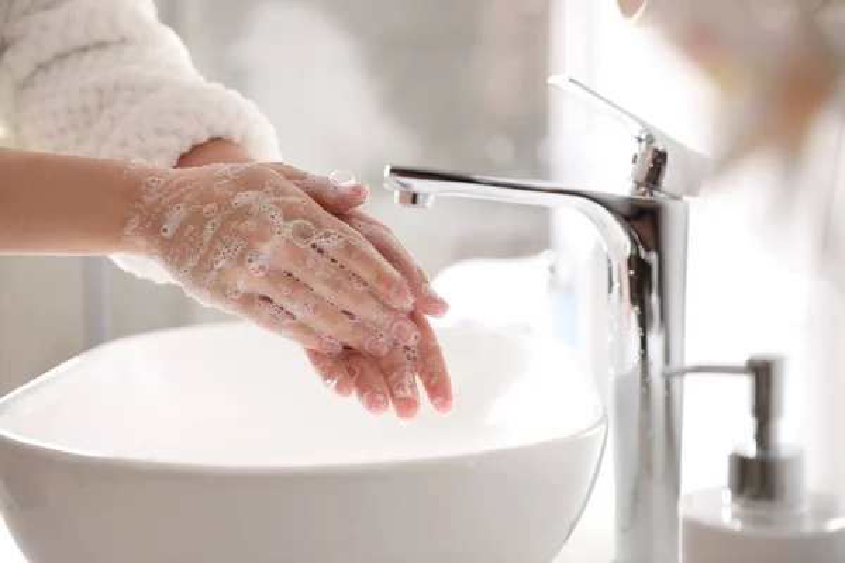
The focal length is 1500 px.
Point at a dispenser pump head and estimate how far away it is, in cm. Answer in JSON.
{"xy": [765, 446], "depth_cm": 78.8}
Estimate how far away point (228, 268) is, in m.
0.905
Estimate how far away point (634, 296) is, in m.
0.894
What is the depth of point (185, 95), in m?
1.132
